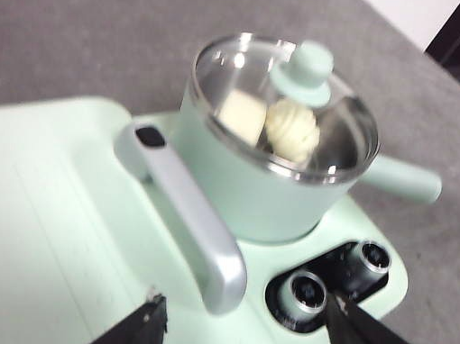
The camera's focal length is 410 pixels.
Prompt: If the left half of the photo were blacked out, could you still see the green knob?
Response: yes

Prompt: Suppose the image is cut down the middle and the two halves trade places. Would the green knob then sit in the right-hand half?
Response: no

